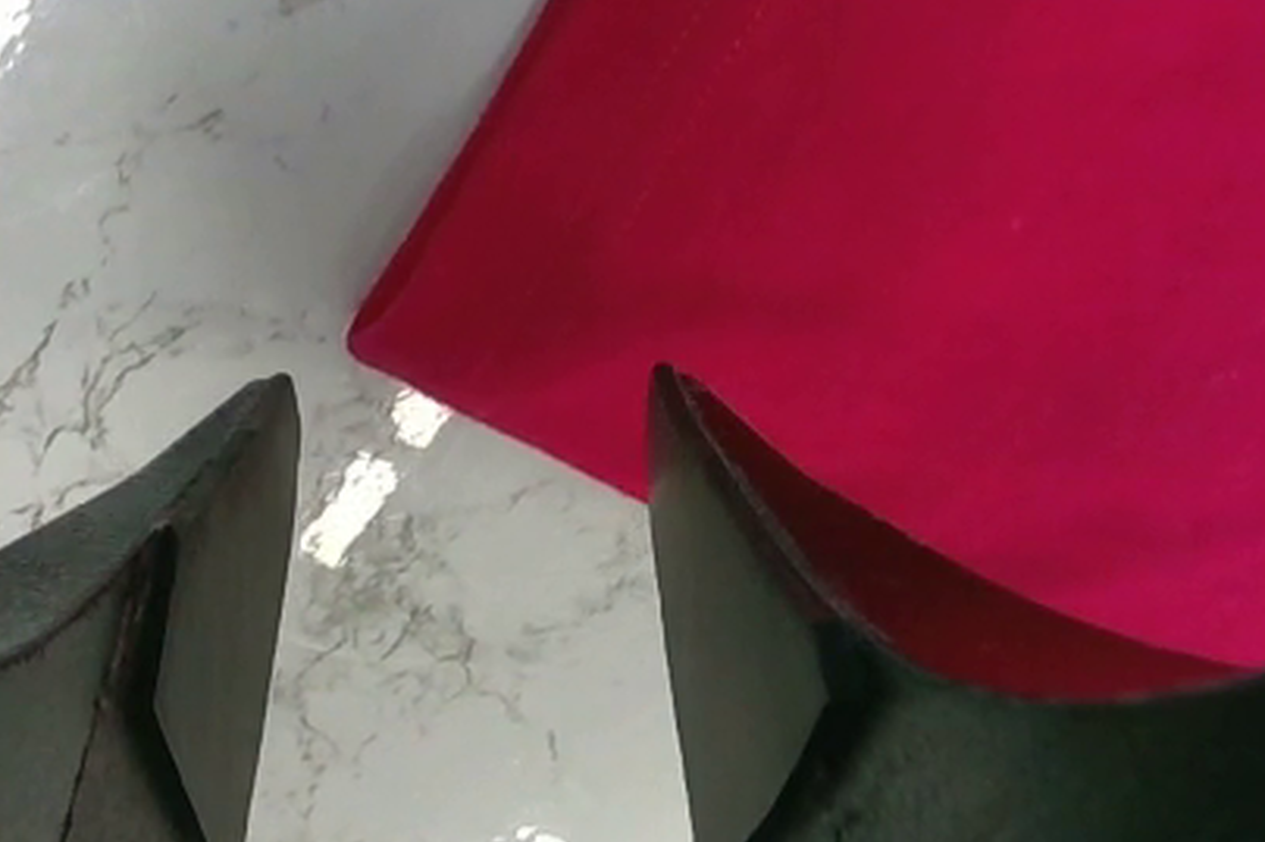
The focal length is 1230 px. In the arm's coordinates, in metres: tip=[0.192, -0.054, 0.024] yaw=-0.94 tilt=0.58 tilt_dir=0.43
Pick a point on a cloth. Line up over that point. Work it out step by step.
Cloth: pixel (978, 98)
Going straight down, the gripper lands at: (449, 359)
Gap right in the picture ≈ 0.069 m
Gap up in the picture ≈ 0.034 m
Picture right, in the arm's axes = (cos(yaw), sin(yaw)) = (cos(-0.94), sin(-0.94)) = (0.590, -0.808)
Picture up, in the arm's axes = (-sin(yaw), cos(yaw)) = (0.808, 0.590)
Move = gap right × picture right + gap up × picture up = 0.069 × (0.590, -0.808) + 0.034 × (0.808, 0.590) = (0.068, -0.036) m
Goal = tip + move = (0.192, -0.054) + (0.068, -0.036) = (0.260, -0.090) m
Length of the move = √(0.068² + (-0.036)²) = 0.077 m
Lined up before moving (within 0.02 m)? 0.077 ≥ 0.02, so no
